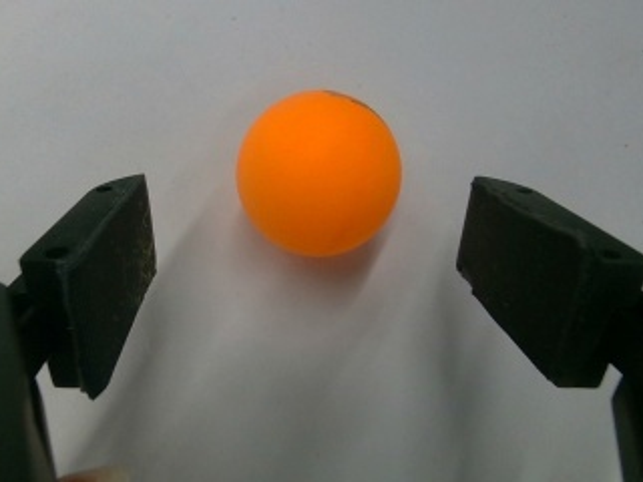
(1) which is nearer, the surface at (x=31, y=185) or the surface at (x=55, y=348)
Solution: surface at (x=55, y=348)
(2) Along the viewing direction, how far away is the surface at (x=290, y=338)? (Unit: millimeters) Leave out the unit.
Solution: 113
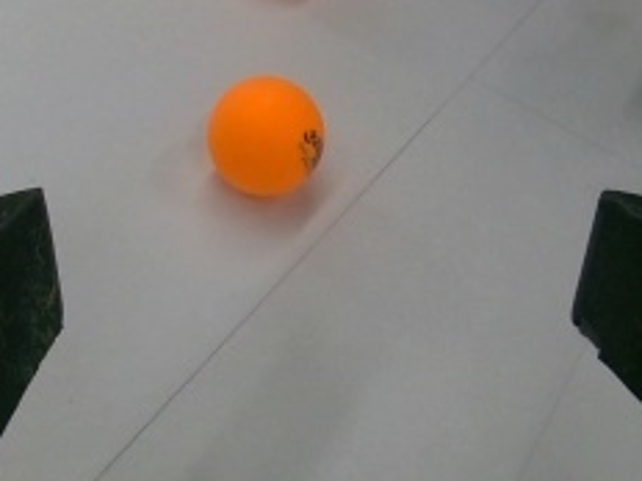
(3) Along the viewing direction, how far away is the surface at (x=444, y=333)? (Unit: millimeters) Leave out the unit.
Solution: 196
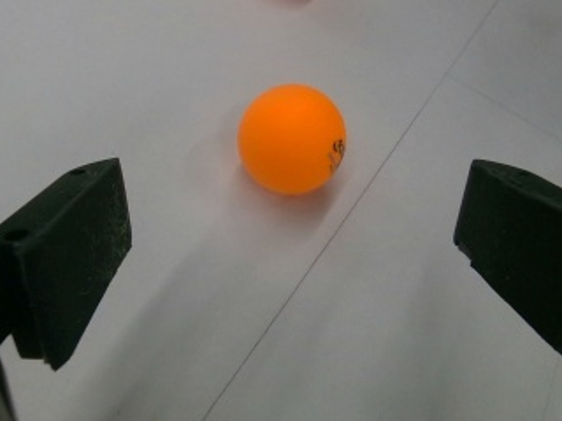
(4) Along the viewing direction, how far away is the surface at (x=185, y=34)? (Unit: millimeters) Leave out the unit.
Solution: 188
